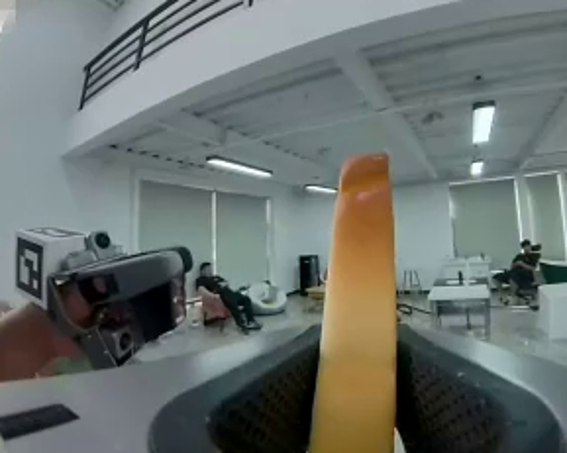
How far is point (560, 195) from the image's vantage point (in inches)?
178.81

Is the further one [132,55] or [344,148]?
[344,148]

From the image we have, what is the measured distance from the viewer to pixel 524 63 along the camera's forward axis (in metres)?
1.618

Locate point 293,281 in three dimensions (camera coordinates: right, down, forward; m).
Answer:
(0.224, 1.378, 7.505)

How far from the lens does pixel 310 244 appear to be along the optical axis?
24.664ft

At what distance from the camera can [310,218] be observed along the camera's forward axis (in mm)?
7535

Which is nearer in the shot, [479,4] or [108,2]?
[479,4]

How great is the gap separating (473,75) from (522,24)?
706mm

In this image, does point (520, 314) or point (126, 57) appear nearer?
point (126, 57)

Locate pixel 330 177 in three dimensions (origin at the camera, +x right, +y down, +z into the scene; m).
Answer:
(0.934, -0.986, 5.874)

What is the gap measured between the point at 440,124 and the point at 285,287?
5337mm

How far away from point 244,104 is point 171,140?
5.019ft

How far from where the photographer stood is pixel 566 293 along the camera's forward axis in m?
2.700

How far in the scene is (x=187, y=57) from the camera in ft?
6.558

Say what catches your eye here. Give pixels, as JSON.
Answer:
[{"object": "bread", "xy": [358, 328]}]

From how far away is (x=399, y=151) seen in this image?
165.40 inches

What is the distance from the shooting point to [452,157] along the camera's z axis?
4.403 metres

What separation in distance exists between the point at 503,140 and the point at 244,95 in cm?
367.3
